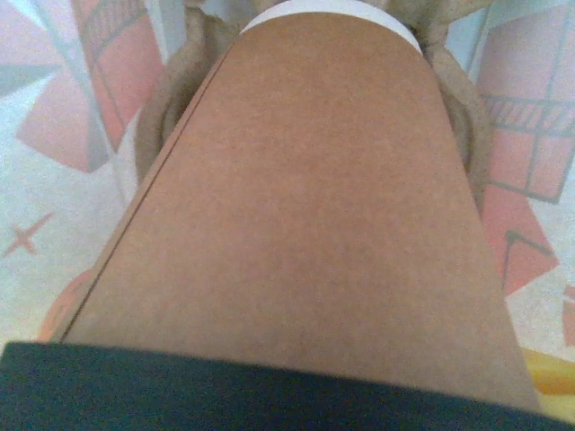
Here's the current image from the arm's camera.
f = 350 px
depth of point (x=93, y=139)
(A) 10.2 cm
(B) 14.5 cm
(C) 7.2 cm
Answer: B
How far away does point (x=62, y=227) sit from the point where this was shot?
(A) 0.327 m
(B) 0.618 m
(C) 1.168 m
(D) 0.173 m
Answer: D
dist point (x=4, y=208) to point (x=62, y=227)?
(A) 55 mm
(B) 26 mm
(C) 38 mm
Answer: B
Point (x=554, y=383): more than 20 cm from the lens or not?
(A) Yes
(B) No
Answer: B
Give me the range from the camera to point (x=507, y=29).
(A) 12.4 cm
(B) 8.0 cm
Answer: A
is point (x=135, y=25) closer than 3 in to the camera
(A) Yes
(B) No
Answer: B
